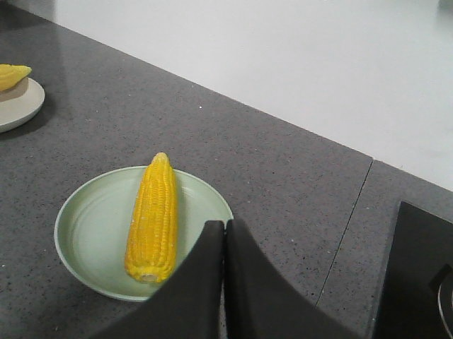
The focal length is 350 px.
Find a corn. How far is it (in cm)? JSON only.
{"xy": [150, 258], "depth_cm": 33.7}
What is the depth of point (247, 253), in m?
0.092
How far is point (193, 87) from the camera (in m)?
0.762
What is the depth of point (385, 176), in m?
0.613
